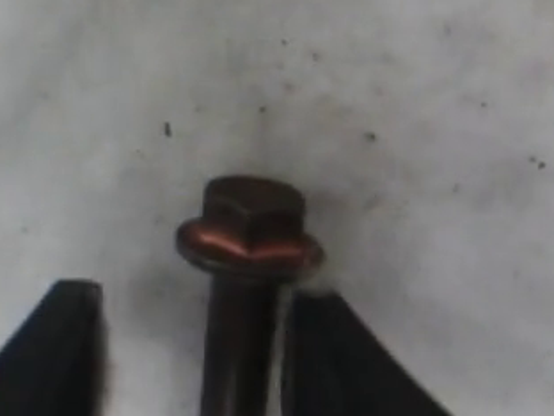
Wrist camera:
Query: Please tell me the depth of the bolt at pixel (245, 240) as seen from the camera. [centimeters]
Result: roughly 11.9 centimeters
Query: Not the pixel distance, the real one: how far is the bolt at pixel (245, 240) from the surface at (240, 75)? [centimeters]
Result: roughly 2.4 centimeters
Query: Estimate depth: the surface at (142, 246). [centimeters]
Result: roughly 13.0 centimeters
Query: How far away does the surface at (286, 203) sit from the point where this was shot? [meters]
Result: roughly 0.124 meters
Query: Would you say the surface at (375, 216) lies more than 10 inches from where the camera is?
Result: no
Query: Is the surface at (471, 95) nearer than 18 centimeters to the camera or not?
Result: yes
